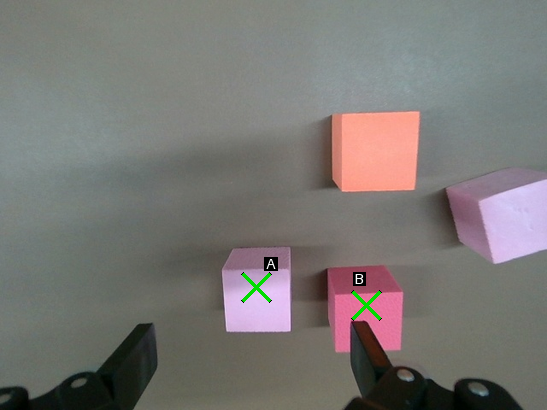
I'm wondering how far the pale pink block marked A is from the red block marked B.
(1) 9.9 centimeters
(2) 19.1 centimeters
1
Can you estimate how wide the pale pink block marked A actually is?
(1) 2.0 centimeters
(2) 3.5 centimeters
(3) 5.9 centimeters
3
